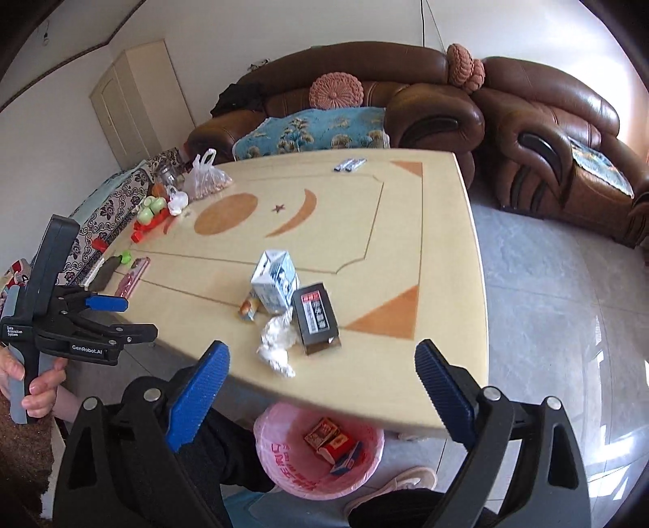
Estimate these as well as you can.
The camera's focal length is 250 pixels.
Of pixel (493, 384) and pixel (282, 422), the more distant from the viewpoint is pixel (493, 384).
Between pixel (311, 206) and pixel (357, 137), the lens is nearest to pixel (311, 206).
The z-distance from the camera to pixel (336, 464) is 51 cm.
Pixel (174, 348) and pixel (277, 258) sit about 27 cm from each other.
